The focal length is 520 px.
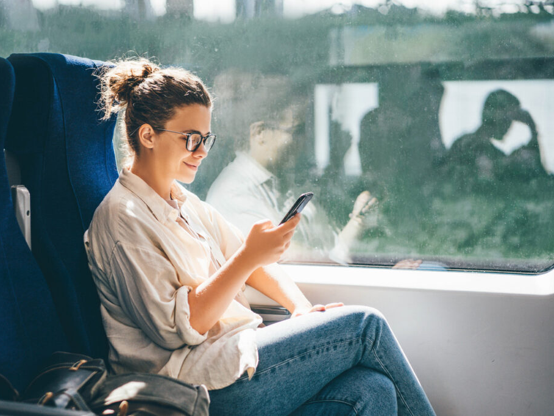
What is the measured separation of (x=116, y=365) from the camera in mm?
1372

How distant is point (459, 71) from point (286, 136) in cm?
65

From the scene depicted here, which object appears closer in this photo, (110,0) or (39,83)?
(39,83)

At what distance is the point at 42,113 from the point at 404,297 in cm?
129

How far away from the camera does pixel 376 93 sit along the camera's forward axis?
6.08 feet

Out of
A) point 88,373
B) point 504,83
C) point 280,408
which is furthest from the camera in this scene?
point 504,83

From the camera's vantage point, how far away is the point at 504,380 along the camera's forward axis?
5.80ft

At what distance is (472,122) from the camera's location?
1.79 metres

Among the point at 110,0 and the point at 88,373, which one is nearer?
the point at 88,373

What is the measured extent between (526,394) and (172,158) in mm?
1409

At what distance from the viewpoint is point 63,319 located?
1.34m

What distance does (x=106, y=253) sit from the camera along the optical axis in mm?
1323

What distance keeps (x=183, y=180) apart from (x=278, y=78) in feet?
2.14

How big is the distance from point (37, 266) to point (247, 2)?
123 cm

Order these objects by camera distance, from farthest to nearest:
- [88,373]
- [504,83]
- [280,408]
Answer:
[504,83], [280,408], [88,373]

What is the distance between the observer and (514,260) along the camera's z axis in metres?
1.83

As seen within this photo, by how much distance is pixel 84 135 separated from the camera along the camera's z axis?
1.44 metres

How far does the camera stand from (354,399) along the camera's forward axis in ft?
4.50

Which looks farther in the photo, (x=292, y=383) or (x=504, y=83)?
(x=504, y=83)

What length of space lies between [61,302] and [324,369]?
0.72 m

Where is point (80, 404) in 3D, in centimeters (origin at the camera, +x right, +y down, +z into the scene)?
(-39, 39, 101)

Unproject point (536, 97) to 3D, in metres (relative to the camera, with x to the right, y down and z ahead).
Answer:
(0.87, -0.37, 1.74)

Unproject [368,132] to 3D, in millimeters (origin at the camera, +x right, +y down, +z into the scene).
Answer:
(332, -273, 1875)
